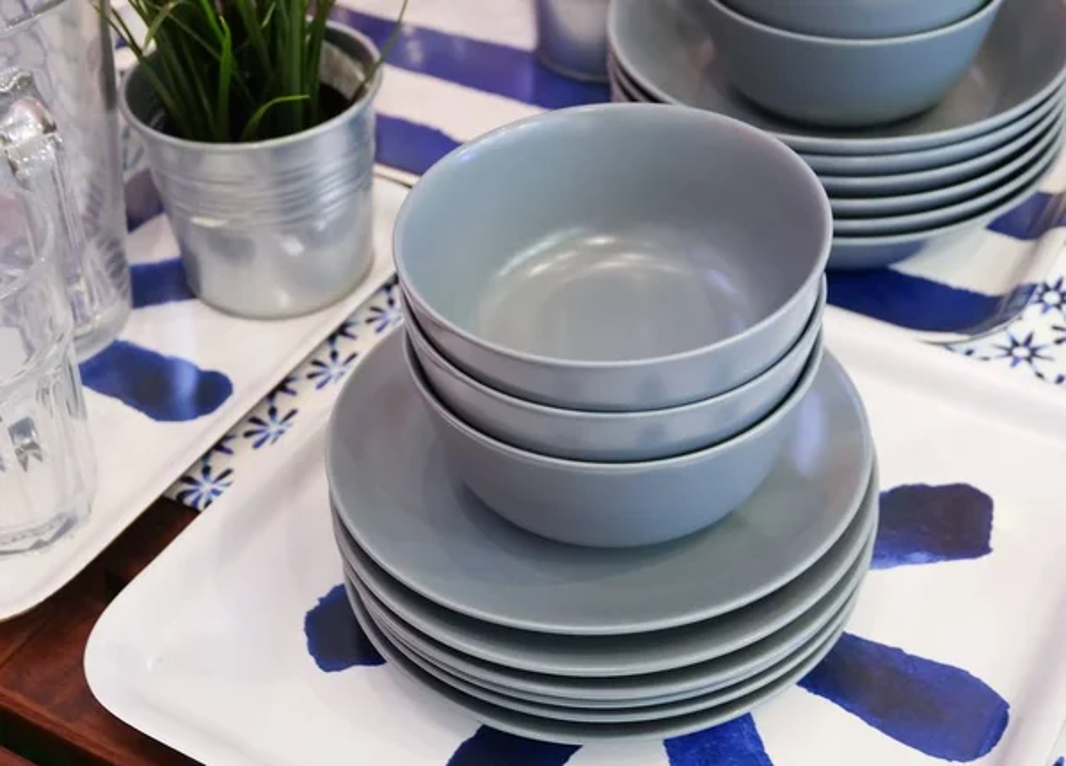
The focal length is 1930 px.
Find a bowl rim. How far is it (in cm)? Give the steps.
Pixel: (660, 114)
Opposite edges: (393, 249), (830, 214)
Size in the image = √((830 − 393)² + (249 − 214)²) = 438 px
Actual size ≈ 16.1 cm
Depth = focal length × actual size ÷ size in the image = 1930 × 16.1 ÷ 438 = 70.9 cm
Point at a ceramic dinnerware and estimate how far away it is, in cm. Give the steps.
Pixel: (572, 573)
Opposite edges: (338, 509), (844, 530)
Size in the image = √((844 − 338)² + (530 − 509)²) = 506 px
Actual size ≈ 18.2 cm
Depth = focal length × actual size ÷ size in the image = 1930 × 18.2 ÷ 506 = 69.4 cm
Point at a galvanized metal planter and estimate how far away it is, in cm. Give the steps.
Pixel: (272, 198)
Opposite edges: (190, 287), (379, 73)
Size in the image = √((379 − 190)² + (287 − 73)²) = 286 px
Actual size ≈ 12.5 cm
Depth = focal length × actual size ÷ size in the image = 1930 × 12.5 ÷ 286 = 84.4 cm
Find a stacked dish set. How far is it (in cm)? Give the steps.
Pixel: (604, 430)
Opposite edges: (578, 740), (636, 105)
Size in the image = √((636 − 578)² + (740 − 105)²) = 638 px
Actual size ≈ 22.6 cm
Depth = focal length × actual size ÷ size in the image = 1930 × 22.6 ÷ 638 = 68.4 cm
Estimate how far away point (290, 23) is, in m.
0.799
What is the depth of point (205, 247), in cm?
85.2
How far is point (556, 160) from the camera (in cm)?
75.6
